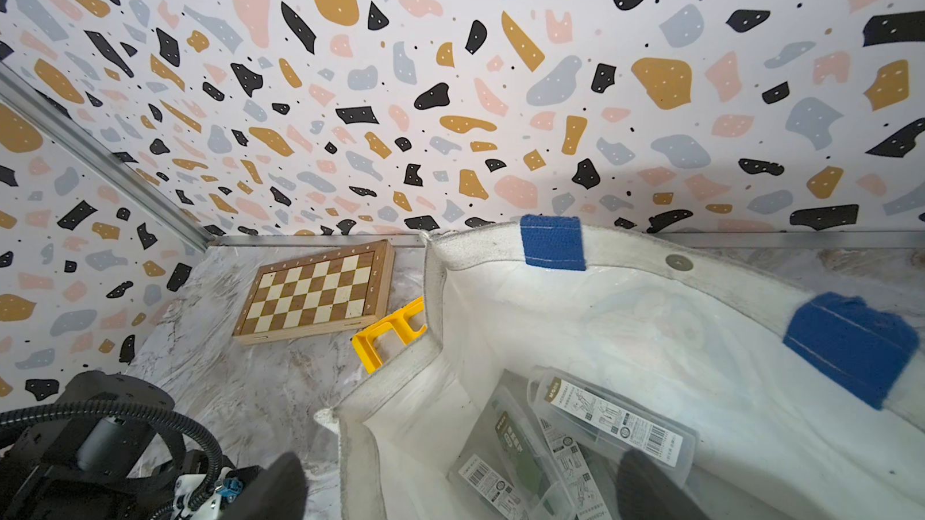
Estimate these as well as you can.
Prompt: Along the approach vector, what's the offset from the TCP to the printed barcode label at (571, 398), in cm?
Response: Still 19.3 cm.

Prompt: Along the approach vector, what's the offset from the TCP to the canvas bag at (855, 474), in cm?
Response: Still 6.1 cm.

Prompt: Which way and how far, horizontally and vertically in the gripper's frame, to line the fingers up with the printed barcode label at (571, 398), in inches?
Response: Move the gripper 3.8 in to the right and 7.0 in down.

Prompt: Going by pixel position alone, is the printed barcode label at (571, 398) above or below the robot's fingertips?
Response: In the shot, the printed barcode label at (571, 398) is above the robot's fingertips.

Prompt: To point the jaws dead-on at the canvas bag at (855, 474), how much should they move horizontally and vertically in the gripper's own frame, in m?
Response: Aligning the claw with the canvas bag at (855, 474) in the gripper's frame takes 0.190 m to the right and 0.087 m down.

